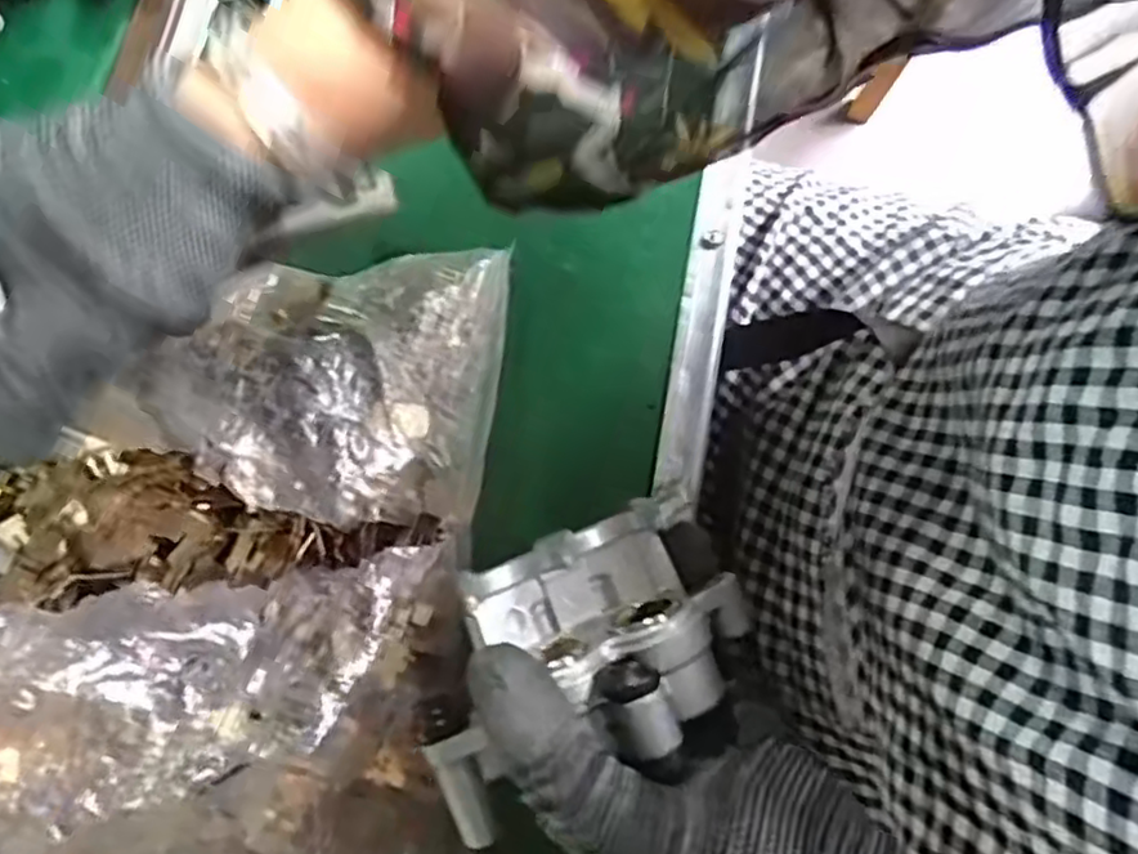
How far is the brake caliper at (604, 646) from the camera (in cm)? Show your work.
Opposite edges: (424, 755), (748, 623)
Real size ≈ 10.8 cm
Apparent size = √((748 − 424)² + (755 − 623)²) = 350 px
Focal length ≈ 820 px
Distance from the camera = focal length × real size / apparent size = 820 × 10.8 / 350 = 25.3 cm
